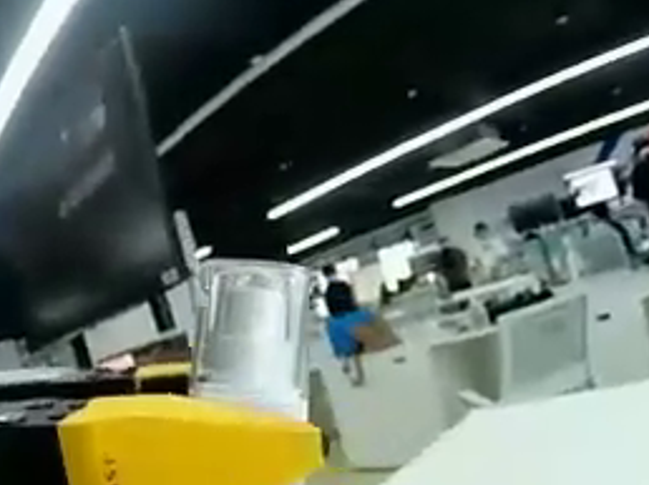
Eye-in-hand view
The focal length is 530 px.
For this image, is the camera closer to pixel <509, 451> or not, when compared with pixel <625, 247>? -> yes
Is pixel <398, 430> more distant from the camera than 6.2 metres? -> no
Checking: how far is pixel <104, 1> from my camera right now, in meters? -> Approximately 2.41 metres.
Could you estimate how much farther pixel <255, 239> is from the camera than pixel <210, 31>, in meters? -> Roughly 2.54 metres farther from the camera.
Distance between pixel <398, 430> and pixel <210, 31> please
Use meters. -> Straight line: 2.59 metres.
